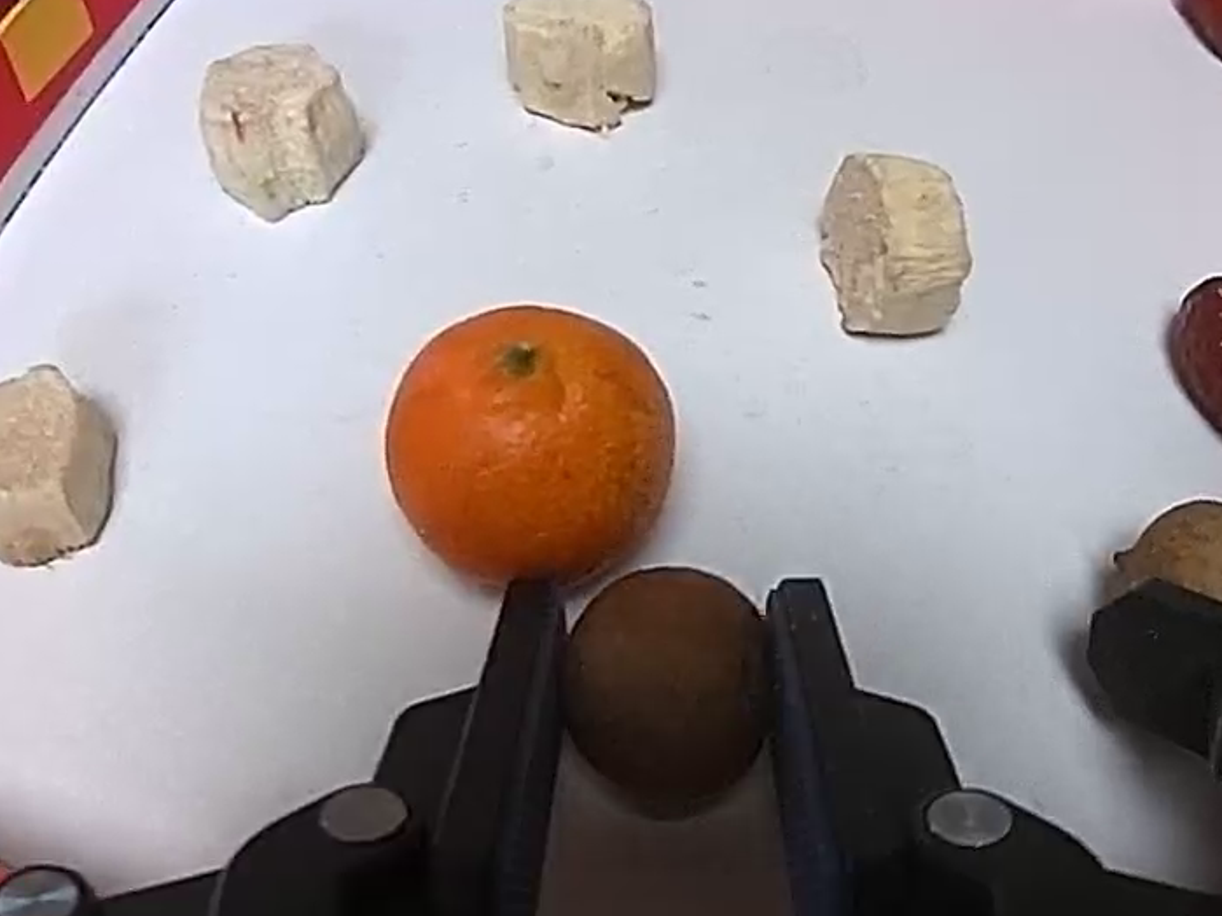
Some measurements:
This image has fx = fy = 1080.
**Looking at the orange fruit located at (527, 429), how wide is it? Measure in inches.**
1.3 inches

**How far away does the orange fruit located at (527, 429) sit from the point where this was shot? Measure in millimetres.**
113 millimetres

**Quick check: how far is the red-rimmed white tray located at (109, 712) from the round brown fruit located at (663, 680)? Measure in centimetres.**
7.3 centimetres

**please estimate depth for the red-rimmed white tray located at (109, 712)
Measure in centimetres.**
11.9 centimetres

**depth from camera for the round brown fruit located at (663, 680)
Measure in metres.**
0.107 metres

